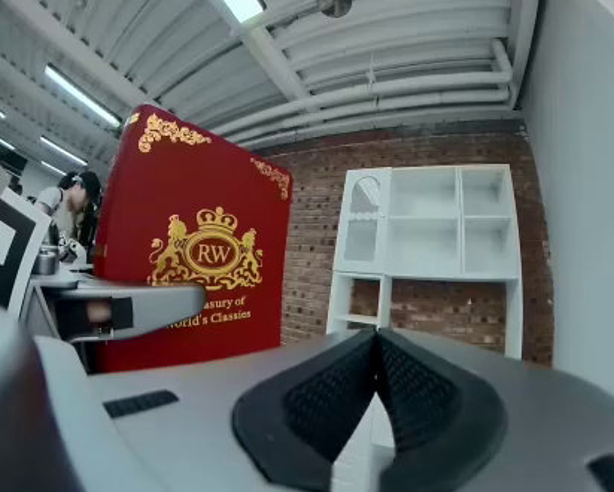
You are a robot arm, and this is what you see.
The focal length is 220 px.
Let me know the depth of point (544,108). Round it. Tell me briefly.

From the viewpoint of this photo, point (544,108) is 70 centimeters away.

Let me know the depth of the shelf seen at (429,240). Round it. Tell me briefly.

From the viewpoint of this photo, the shelf seen at (429,240) is 123 centimeters away.

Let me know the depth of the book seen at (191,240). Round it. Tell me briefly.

From the viewpoint of this photo, the book seen at (191,240) is 18 centimeters away.

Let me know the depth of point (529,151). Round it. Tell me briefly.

From the viewpoint of this photo, point (529,151) is 97 centimeters away.

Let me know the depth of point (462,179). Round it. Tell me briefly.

From the viewpoint of this photo, point (462,179) is 107 centimeters away.

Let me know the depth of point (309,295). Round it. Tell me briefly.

From the viewpoint of this photo, point (309,295) is 171 centimeters away.

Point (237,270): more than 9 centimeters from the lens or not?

yes

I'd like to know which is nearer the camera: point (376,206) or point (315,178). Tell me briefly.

Looking at point (376,206) and point (315,178), what sits nearer the lens is point (376,206).

